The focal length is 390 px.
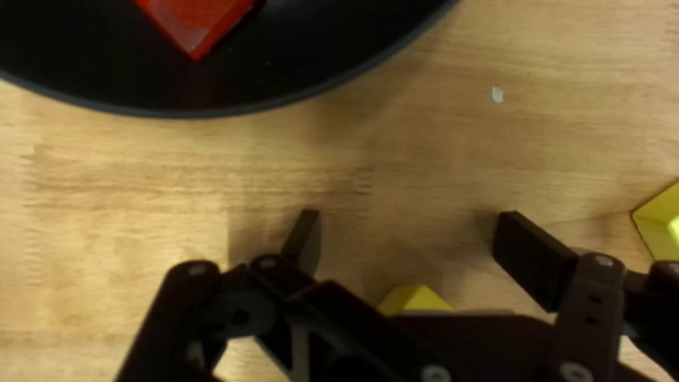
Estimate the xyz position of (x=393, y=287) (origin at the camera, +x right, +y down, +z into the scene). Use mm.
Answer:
(22, 40, 165)

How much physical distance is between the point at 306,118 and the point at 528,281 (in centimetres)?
10.1

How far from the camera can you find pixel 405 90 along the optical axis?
153mm

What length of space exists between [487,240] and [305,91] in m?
0.112

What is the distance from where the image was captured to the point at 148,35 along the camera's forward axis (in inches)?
5.28

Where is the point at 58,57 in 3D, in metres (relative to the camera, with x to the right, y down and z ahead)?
(-0.073, -0.035, 0.100)

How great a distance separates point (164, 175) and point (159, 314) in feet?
0.255

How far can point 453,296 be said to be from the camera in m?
0.166

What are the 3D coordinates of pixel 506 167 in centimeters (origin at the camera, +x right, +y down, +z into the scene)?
(6.8, -1.1, 15.9)

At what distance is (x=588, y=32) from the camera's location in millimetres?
152

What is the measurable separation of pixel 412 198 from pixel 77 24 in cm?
12.9

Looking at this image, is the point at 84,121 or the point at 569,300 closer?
the point at 569,300

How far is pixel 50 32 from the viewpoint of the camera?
0.108 metres

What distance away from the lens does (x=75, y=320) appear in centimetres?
16.2

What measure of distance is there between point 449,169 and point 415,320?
3.25 inches

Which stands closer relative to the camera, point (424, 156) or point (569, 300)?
point (569, 300)

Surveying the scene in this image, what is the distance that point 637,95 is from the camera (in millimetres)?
156

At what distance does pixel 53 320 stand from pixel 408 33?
178 millimetres

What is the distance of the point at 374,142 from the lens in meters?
0.156

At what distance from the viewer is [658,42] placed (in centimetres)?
15.3
